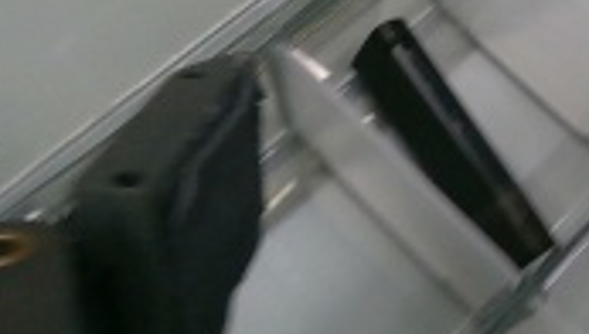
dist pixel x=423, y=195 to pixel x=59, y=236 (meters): 0.07
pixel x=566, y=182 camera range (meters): 0.17
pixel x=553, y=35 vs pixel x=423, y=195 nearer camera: pixel x=423, y=195
